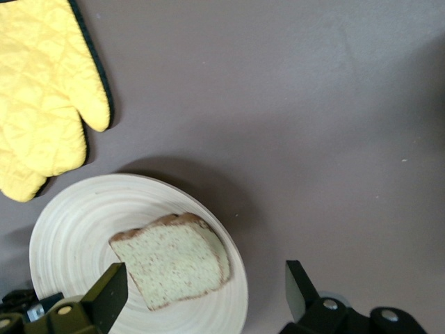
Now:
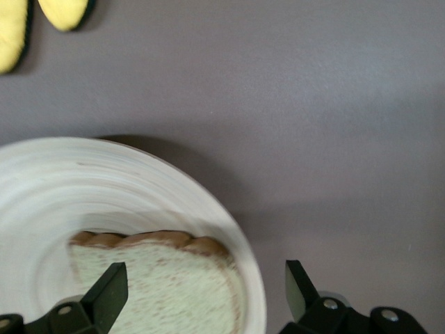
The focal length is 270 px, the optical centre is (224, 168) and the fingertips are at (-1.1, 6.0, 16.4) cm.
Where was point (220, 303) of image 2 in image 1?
[204, 253]
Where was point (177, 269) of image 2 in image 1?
[172, 238]
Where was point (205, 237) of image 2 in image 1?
[184, 213]
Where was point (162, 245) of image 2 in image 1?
[157, 226]
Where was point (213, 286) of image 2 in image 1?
[195, 243]
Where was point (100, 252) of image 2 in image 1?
[127, 242]
